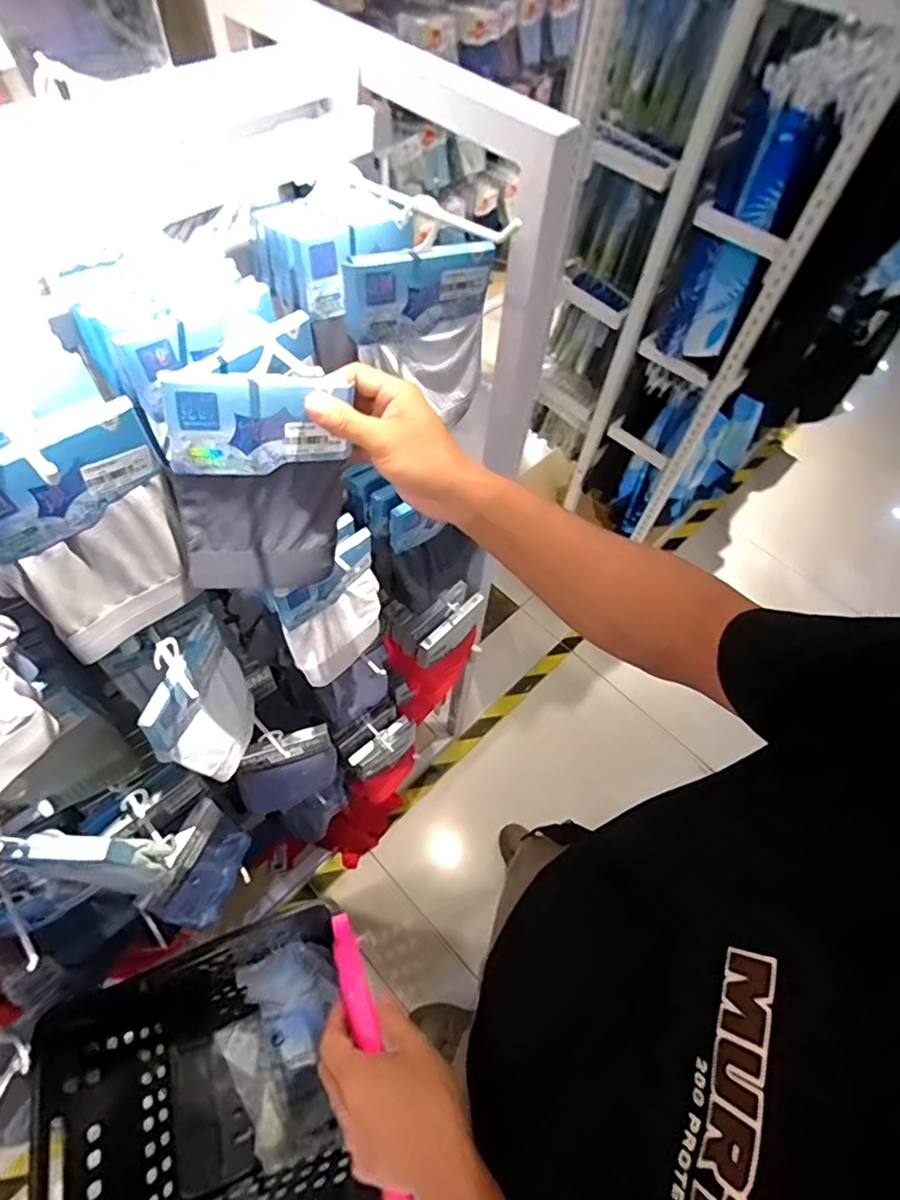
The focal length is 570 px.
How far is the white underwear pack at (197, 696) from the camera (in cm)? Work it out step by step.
Endpoints: (207, 609), (208, 778)
Physical span ≈ 17.6 cm
Span in the image = √((208 − 207)² + (778 − 609)²) = 169 px
Depth = focal length × physical span ÷ span in the image = 570 × 17.6 ÷ 169 = 59.4 cm
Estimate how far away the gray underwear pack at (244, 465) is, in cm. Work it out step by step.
Endpoints: (252, 372), (254, 592)
Physical span ≈ 17.0 cm
Span in the image = √((254 − 252)² + (592 − 372)²) = 220 px
Depth = focal length × physical span ÷ span in the image = 570 × 17.0 ÷ 220 = 44.0 cm
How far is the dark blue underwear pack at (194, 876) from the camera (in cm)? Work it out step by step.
Endpoints: (228, 813), (174, 927)
Physical span ≈ 16.8 cm
Span in the image = √((228 − 174)² + (927 − 813)²) = 126 px
Depth = focal length × physical span ÷ span in the image = 570 × 16.8 ÷ 126 = 76.0 cm
